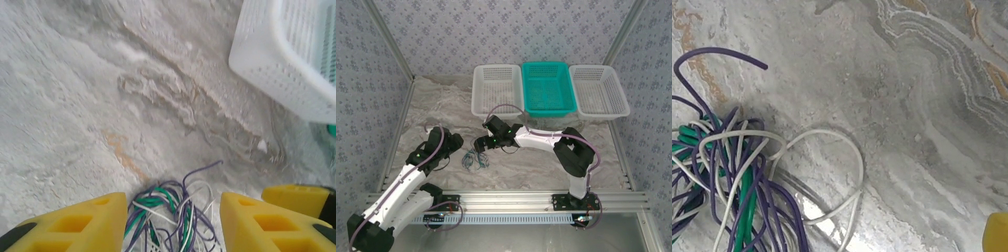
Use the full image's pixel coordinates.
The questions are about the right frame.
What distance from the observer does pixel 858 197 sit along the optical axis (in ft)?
0.49

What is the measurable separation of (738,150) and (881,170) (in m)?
0.07

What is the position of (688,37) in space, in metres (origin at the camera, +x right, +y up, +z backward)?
(-0.085, 0.050, -0.180)

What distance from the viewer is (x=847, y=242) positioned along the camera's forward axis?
0.502 feet

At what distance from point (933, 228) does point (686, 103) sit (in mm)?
141

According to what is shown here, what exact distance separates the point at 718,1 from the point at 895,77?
0.10 meters

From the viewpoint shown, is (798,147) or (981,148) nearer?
(981,148)

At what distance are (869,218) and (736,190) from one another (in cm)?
6.3

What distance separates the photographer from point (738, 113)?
0.16m

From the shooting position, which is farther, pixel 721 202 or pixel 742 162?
pixel 721 202

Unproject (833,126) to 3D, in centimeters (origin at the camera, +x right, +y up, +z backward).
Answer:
(-0.3, 0.0, -15.3)

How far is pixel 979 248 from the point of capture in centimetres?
13.5

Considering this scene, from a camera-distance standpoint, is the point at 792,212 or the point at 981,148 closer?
the point at 981,148

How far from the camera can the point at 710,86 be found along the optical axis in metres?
0.18

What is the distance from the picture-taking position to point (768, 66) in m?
0.16

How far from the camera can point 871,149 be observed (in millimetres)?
148

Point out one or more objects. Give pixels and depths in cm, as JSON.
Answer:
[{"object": "grey marbled tabletop", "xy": [926, 72], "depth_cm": 13.9}]

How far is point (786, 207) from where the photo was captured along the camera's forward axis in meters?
0.16
